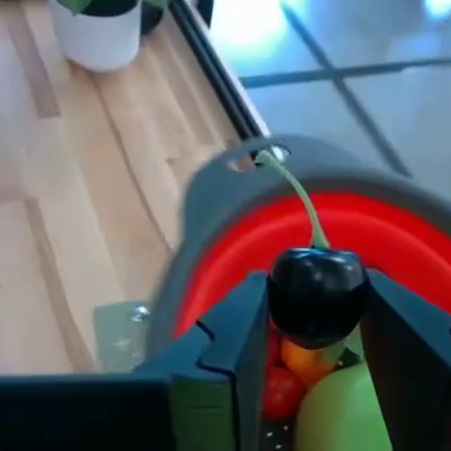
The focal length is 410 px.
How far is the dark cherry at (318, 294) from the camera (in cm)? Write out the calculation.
Physical size ≈ 2.4 cm
Endpoints: (318, 248), (318, 347)
Apparent size = 347 − 248 = 99 px
Depth = focal length × physical size ÷ apparent size = 410 × 2.4 ÷ 99 = 9.9 cm
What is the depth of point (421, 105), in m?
2.098
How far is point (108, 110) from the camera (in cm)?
46.2
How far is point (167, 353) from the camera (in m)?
0.065
